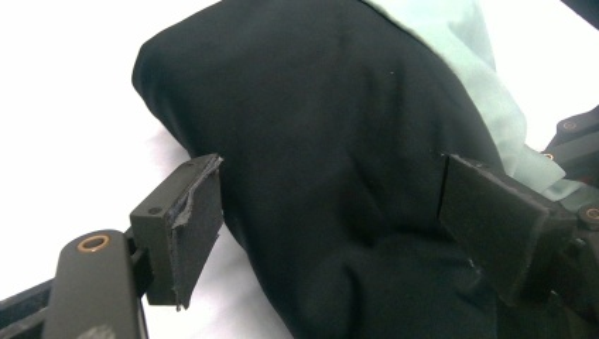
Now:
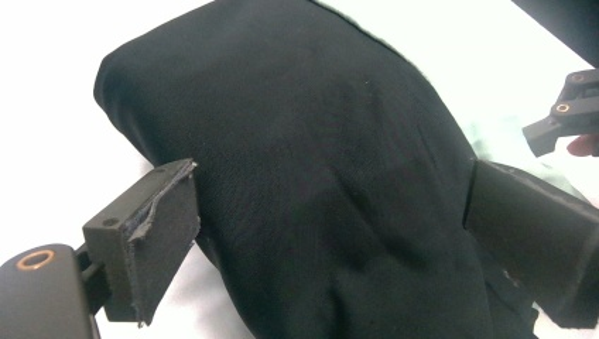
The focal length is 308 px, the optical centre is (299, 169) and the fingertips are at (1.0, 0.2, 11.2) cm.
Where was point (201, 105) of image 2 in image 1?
[230, 92]
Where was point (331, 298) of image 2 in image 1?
[347, 275]
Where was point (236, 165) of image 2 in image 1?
[264, 150]
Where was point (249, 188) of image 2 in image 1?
[274, 172]
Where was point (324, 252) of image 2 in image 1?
[339, 232]
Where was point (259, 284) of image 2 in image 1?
[282, 264]
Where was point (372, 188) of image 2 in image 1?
[386, 174]
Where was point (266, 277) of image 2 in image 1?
[289, 260]
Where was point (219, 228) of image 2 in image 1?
[246, 209]
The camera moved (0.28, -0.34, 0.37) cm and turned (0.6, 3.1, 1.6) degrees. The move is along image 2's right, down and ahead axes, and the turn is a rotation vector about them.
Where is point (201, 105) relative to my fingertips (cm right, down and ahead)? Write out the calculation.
Same point in image 1: (230, 92)
Lens distortion: small
Corrected for the turn = (230, 92) rotated by (-0.6, -3.1, -1.6) degrees = (210, 97)
Shift in x = 210 - 201 = 9 px, too small to triangulate
Estimated depth ≈ 12.6 cm
Right of the camera = (x - centre x) * depth / focal length = (201 - 299) * 12.6 / 308 = -4.0 cm
Down from the camera = (y - centre y) * depth / focal length = (105 - 169) * 12.6 / 308 = -2.6 cm
Offset = (right, down, depth) - fingertips = (-4.0, -2.6, 12.6) - (1.0, 0.2, 11.2) = (-5.0, -2.8, 1.4) cm
Would the fingertips close on that exact spot? no
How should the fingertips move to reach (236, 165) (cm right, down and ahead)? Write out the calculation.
Same point in image 1: (264, 150)
Lens distortion: small, but the point shifts too little to triangulate reliably
Estimated depth ≈ 11.6 cm
Right of the camera = (x - centre x) * depth / focal length = (236 - 299) * 11.6 / 308 = -2.4 cm
Down from the camera = (y - centre y) * depth / focal length = (165 - 169) * 11.6 / 308 = -0.2 cm
Offset = (right, down, depth) - fingertips = (-2.4, -0.2, 11.6) - (1.0, 0.2, 11.2) = (-3.4, -0.4, 0.4) cm
Would the fingertips close on that exact spot? maybe
